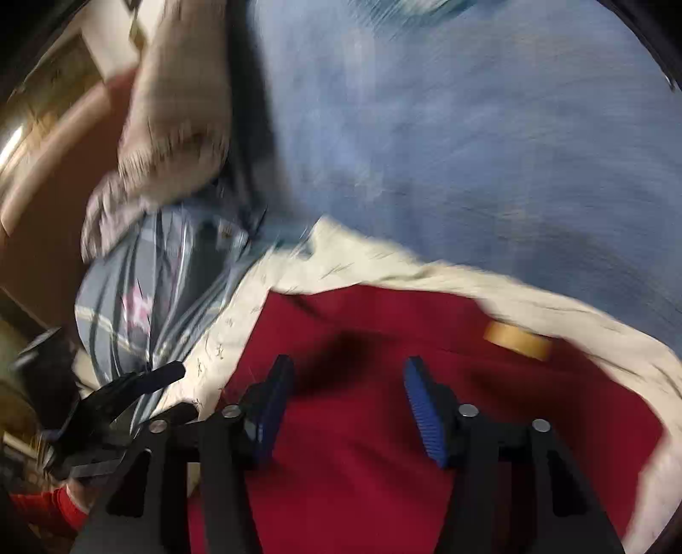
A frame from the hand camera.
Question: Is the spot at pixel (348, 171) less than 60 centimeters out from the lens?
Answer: yes

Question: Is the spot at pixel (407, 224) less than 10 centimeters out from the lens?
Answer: no

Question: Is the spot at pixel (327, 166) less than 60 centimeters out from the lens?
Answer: yes

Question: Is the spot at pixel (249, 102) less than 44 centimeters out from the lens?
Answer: yes

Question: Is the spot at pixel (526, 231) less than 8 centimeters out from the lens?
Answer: no

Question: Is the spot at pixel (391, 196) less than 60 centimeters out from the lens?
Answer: yes

